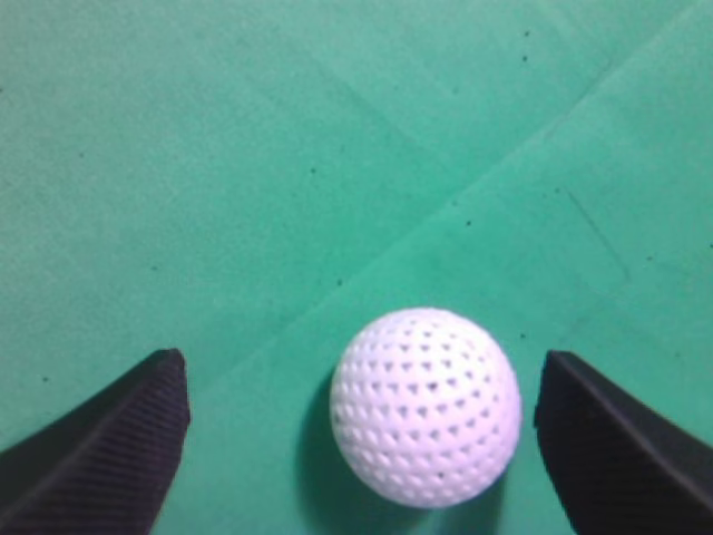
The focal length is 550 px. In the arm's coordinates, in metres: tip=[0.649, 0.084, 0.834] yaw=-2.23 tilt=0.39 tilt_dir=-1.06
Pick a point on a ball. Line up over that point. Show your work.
Ball: pixel (426, 408)
Going straight down, the gripper lands at: (366, 392)
Offset right in the image ≈ 0.007 m
Offset up in the image ≈ 0.003 m
Image right, in the arm's axes = (cos(yaw), sin(yaw)) = (cos(-2.23), sin(-2.23)) = (-0.612, -0.790)
Image up, in the arm's axes = (-sin(yaw), cos(yaw)) = (0.790, -0.612)
Move = offset right × image right + offset up × image up = 0.007 × (-0.612, -0.790) + 0.003 × (0.790, -0.612) = (-0.002, -0.007) m
Goal = tip + move = (0.649, 0.084) + (-0.002, -0.007) = (0.647, 0.077) m
Distance to move = √((-0.002)² + (-0.007)²) = 0.007 m
Lined up before moving (within 0.02 m)? 0.007 < 0.02, so yes
